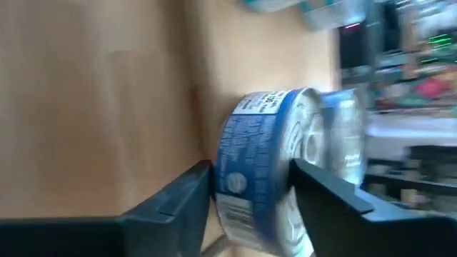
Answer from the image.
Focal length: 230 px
### Is the blue-labelled tin seen at <273, 126> within a radius of 35 mm around the gripper fingertips? (Y/N)
Y.

